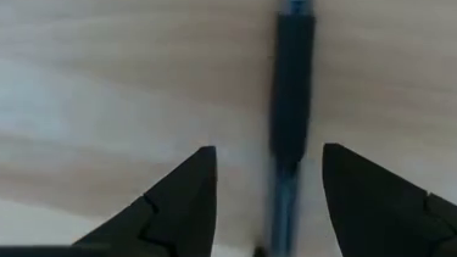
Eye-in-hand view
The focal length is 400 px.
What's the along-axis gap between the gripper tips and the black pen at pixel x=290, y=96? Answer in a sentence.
The fingertips would come level with the black pen at pixel x=290, y=96 after a forward move of 0.4 inches.

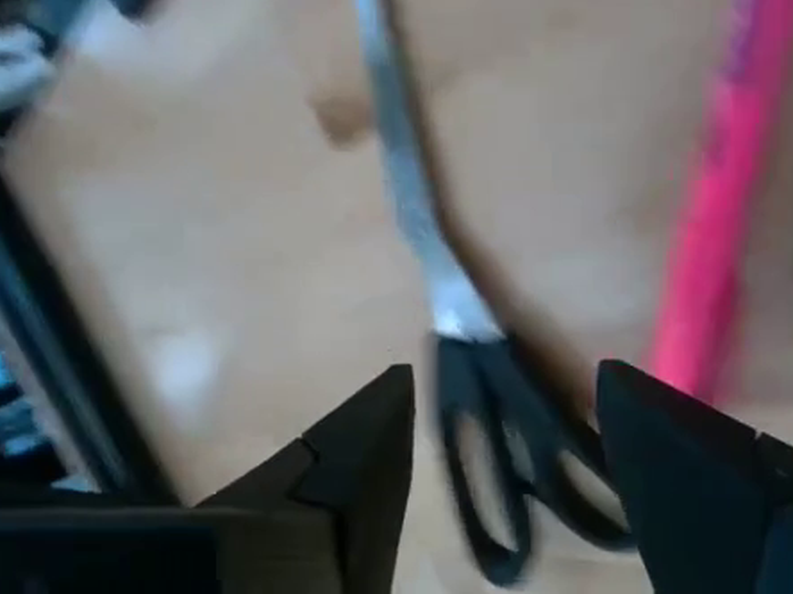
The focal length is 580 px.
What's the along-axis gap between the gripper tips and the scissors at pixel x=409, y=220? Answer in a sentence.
The fingertips would come level with the scissors at pixel x=409, y=220 after a forward move of 1.9 inches.

